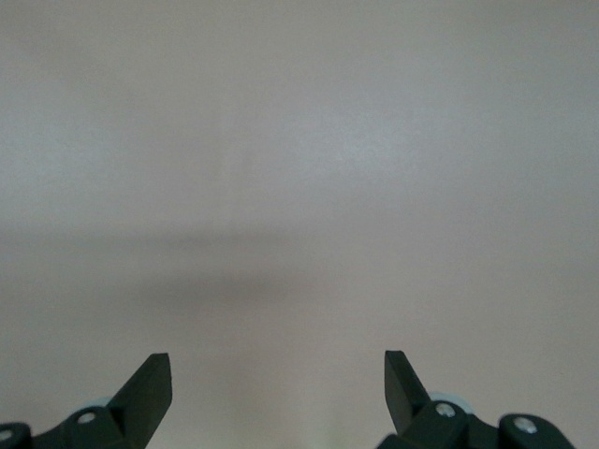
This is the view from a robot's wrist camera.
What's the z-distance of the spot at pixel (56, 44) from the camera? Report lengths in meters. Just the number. 0.595
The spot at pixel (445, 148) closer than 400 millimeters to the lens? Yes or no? No
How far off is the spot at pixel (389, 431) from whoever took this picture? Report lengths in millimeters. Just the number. 675
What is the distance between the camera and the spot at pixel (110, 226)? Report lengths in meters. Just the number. 0.630
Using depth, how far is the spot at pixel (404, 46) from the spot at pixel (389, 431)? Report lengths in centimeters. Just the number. 68.7
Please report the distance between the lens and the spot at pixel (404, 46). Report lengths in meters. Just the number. 0.590
